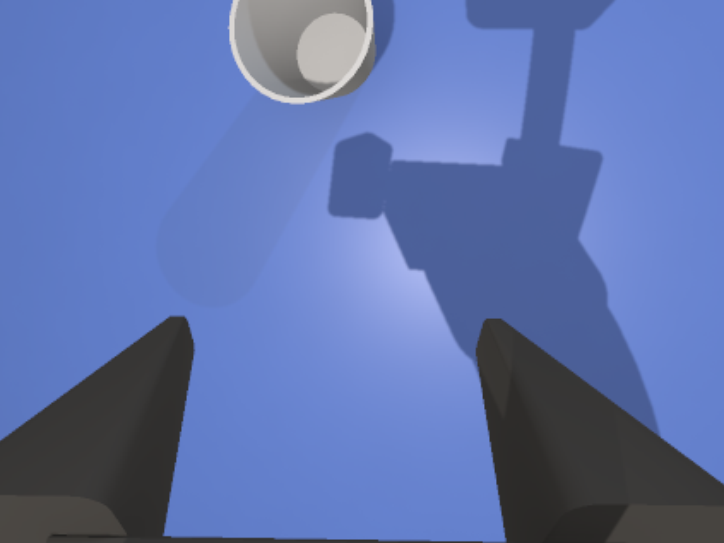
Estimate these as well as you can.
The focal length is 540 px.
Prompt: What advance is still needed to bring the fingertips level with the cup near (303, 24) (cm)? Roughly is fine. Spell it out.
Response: Twenty-seven centimetres

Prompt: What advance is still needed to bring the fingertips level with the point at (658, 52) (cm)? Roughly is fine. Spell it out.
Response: Twenty-two centimetres

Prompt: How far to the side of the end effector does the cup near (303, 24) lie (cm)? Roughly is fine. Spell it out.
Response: Left by two centimetres

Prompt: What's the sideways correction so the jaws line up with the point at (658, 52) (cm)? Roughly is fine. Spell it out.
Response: Right by eighteen centimetres

